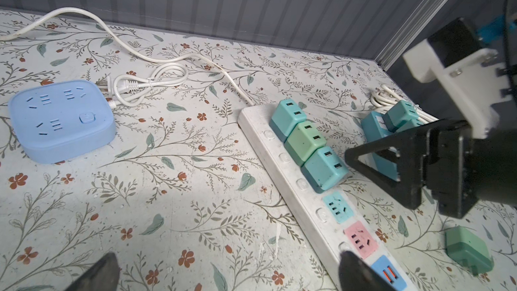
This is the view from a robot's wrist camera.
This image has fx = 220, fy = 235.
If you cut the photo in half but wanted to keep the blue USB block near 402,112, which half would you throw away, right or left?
left
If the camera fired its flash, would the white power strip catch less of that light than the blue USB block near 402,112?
no
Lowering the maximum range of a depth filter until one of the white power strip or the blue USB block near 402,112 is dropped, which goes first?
the blue USB block
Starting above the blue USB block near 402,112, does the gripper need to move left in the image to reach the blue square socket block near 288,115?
yes
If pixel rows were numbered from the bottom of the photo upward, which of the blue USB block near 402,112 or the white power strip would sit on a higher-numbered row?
the blue USB block
